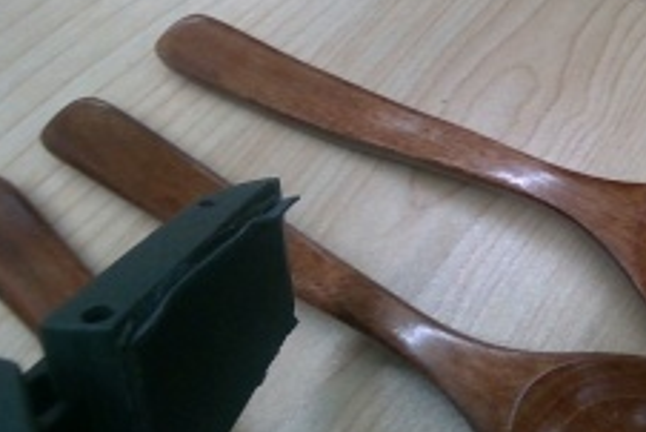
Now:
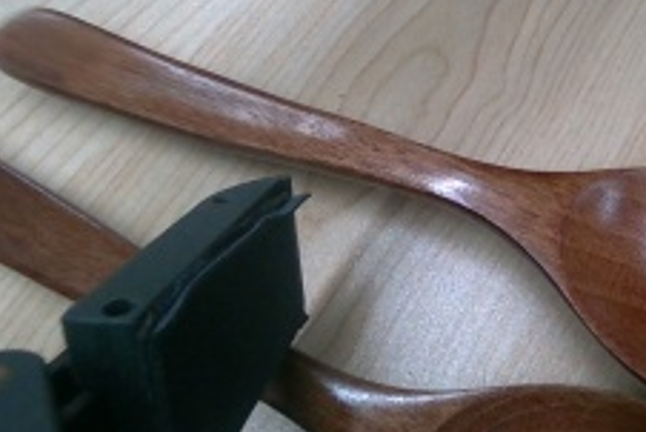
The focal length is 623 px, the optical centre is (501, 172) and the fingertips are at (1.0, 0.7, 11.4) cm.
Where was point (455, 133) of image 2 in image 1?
[543, 141]
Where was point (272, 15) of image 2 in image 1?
[383, 26]
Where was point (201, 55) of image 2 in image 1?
[321, 56]
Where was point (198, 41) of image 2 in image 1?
[318, 43]
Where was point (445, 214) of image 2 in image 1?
[533, 210]
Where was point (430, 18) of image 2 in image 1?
[522, 40]
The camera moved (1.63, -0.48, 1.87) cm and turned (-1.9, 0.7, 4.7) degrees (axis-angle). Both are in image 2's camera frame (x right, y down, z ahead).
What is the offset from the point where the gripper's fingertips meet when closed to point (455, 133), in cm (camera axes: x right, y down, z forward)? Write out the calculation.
Match in image 1: (543, 141)
Lens distortion: small
Without the rotation = (543, 141) rotated by (1.9, -0.7, -4.7) degrees = (532, 117)
Shift in x = 532 - 455 = 77 px
Pixels from centre = 532 - 501 = 31 px
Depth = (focal length * move right - pixels from centre * move ahead) / shift = (623 * 1.63 - 31 * 1.87) / 77 = (1015.49 - 57.97) / 77 = 957.52 / 77 = 12.4 cm
Right of the camera = (x - centre x) * depth / focal length = (455 - 501) * 12.4 / 623 = -0.9 cm
Down from the camera = (y - centre y) * depth / focal length = (133 - 172) * 12.4 / 623 = -0.8 cm
Offset = (right, down, depth) - fingertips = (-0.9, -0.8, 12.4) - (1.0, 0.7, 11.4) = (-1.9, -1.5, 1.0) cm
Would the fingertips close on that exact spot? no
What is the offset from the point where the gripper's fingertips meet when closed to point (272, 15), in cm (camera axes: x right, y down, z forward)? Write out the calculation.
Match in image 1: (383, 26)
Lens distortion: small
Without the rotation = (383, 26) rotated by (1.9, -0.7, -4.7) degrees = (362, 14)
Shift in x = 362 - 272 = 90 px
Pixels from centre = 362 - 501 = -139 px
Depth = (focal length * move right - pixels from centre * move ahead) / shift = (623 * 1.63 - (-139) * 1.87) / 90 = (1015.49 - (-259.93)) / 90 = 1275.42 / 90 = 14.2 cm
Right of the camera = (x - centre x) * depth / focal length = (272 - 501) * 14.2 / 623 = -5.2 cm
Down from the camera = (y - centre y) * depth / focal length = (15 - 172) * 14.2 / 623 = -3.6 cm
Offset = (right, down, depth) - fingertips = (-5.2, -3.6, 14.2) - (1.0, 0.7, 11.4) = (-6.2, -4.3, 2.8) cm
Would the fingertips close on that exact spot? no
